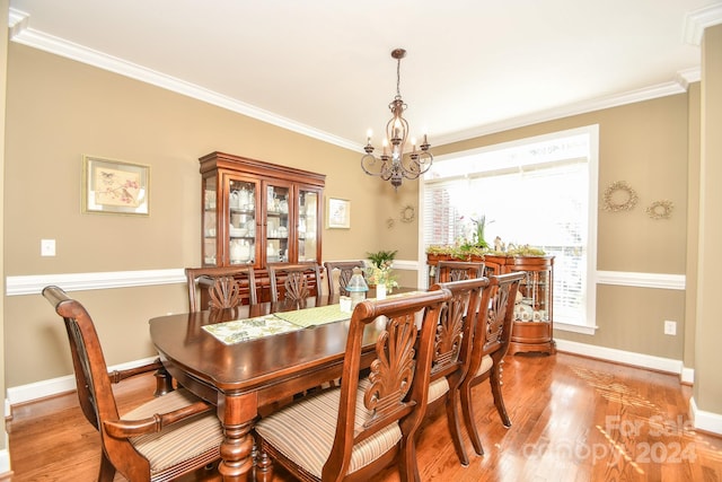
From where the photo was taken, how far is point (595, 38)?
91.4 inches

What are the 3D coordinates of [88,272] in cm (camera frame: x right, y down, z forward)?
(-219, 25, 256)

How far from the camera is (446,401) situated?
1827mm

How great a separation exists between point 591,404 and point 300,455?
7.79ft

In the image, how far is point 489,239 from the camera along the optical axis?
4.21m

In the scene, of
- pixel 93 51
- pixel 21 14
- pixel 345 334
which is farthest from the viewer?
pixel 93 51

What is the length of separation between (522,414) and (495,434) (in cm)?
37

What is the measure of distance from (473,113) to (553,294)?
2.23m

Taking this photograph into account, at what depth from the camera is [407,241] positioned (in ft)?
16.3

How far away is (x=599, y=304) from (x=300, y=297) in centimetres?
314

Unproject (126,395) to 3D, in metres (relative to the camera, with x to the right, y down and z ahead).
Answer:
(-1.78, 1.18, 2.43)

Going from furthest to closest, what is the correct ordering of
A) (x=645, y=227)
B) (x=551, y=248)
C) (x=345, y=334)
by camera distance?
(x=551, y=248) → (x=645, y=227) → (x=345, y=334)

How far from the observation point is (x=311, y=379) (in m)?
1.27

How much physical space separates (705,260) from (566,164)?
1.81 metres

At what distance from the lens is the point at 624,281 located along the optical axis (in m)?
3.25

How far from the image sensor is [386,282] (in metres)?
2.45

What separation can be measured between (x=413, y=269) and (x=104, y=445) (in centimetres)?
424

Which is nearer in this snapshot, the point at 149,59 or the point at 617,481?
the point at 617,481

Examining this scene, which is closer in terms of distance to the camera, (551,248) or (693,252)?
(693,252)

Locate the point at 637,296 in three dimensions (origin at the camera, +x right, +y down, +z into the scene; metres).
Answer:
(2.77, 0.55, 3.20)

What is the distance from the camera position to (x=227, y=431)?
107 cm

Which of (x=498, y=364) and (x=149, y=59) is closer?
(x=498, y=364)

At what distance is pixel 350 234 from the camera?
476 centimetres
